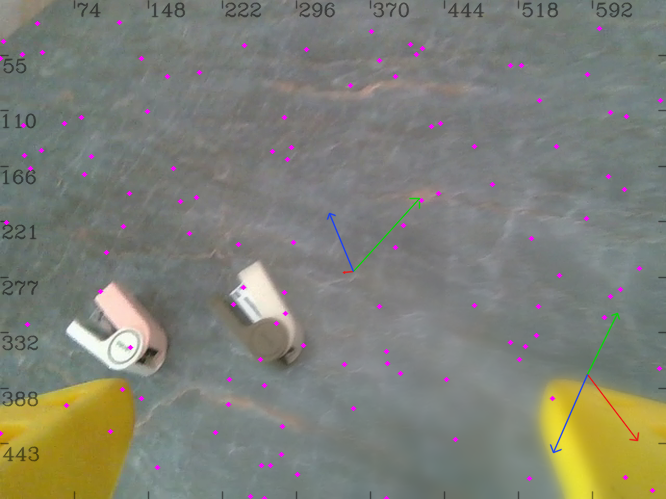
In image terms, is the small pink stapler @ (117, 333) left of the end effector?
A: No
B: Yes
B: Yes

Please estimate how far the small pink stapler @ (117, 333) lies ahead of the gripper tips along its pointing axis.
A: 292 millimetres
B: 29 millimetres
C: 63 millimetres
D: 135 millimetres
D: 135 millimetres

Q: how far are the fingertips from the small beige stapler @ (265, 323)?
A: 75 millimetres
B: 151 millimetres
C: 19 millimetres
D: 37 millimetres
B: 151 millimetres

